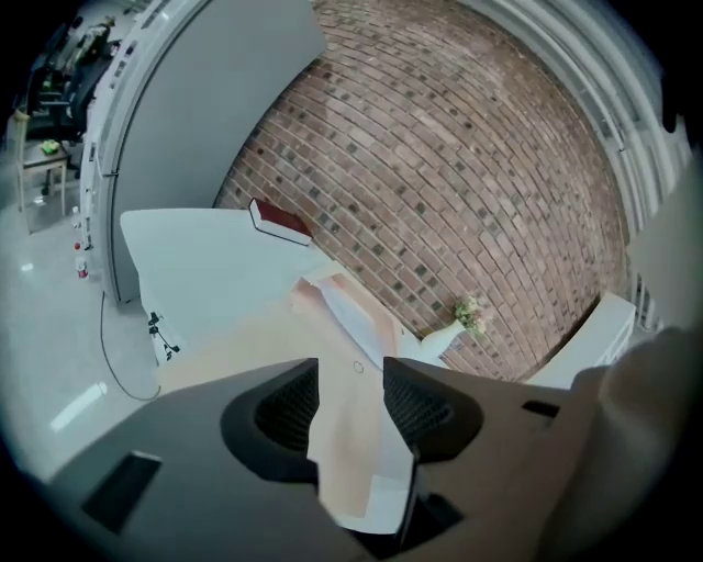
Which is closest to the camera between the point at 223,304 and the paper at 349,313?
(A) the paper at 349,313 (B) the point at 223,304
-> (B)
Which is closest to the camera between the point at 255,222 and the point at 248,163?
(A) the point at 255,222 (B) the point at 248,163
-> (A)
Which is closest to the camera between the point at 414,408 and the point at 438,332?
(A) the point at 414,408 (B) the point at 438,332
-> (A)
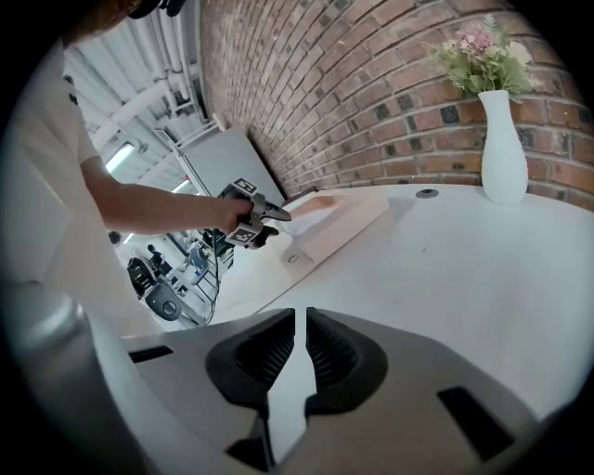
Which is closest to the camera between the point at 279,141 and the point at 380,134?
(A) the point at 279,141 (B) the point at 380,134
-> (B)
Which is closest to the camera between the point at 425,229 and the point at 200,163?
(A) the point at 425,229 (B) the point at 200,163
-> (A)
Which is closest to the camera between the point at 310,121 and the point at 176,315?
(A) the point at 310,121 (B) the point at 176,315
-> (A)
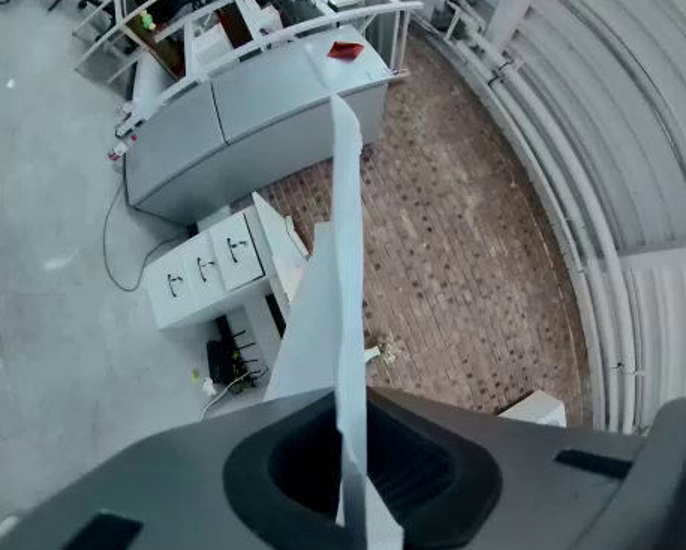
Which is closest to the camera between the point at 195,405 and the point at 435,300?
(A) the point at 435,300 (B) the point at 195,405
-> (B)
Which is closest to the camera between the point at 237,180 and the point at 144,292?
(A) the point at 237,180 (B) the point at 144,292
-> (B)
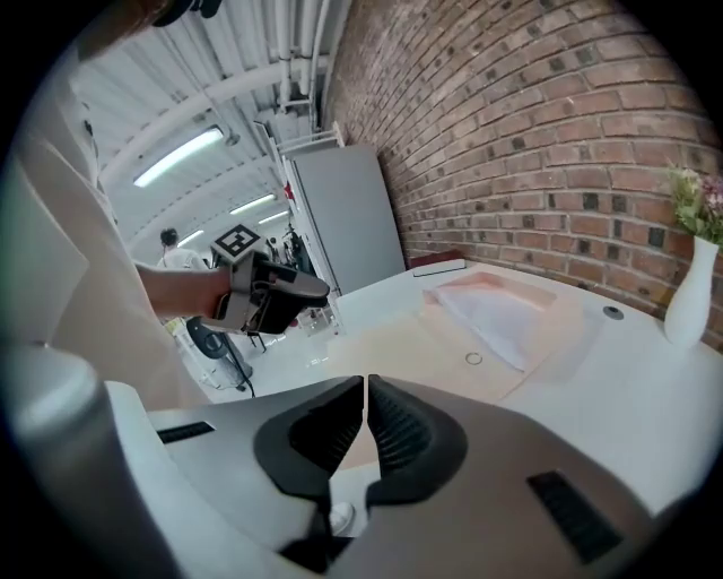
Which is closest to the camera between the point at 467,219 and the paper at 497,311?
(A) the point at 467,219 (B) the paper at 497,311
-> (B)
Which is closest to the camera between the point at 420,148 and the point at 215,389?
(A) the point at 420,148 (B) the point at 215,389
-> (A)
